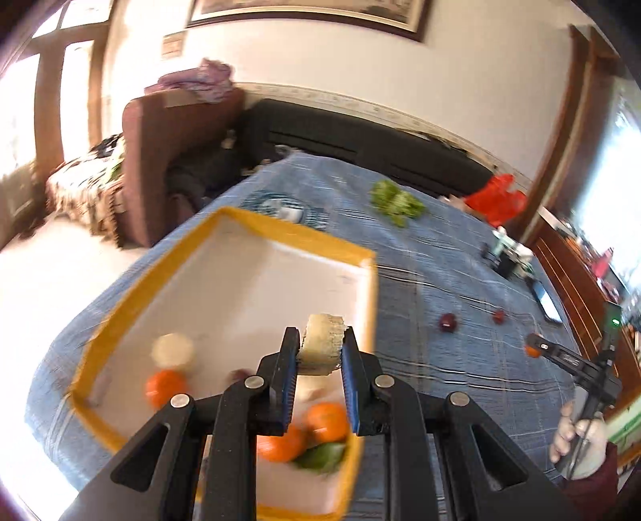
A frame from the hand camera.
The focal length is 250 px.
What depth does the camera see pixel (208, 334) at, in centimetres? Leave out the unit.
22
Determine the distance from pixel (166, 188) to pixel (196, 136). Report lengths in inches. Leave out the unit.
14
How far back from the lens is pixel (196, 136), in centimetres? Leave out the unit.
117
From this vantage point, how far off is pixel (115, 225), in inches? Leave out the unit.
45
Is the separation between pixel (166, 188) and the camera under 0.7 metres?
No
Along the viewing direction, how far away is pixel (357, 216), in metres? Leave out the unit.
0.47
